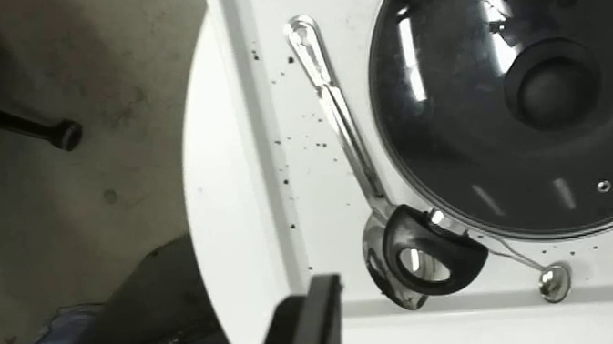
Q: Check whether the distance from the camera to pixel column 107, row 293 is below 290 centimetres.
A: yes
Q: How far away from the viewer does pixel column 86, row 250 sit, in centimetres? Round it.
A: approx. 170 centimetres
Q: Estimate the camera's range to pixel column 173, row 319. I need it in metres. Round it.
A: approx. 1.10 metres
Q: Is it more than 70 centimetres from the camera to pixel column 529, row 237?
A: no
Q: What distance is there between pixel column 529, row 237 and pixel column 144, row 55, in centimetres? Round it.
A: approx. 114 centimetres
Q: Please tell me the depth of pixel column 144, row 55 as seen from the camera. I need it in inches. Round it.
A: approx. 58 inches
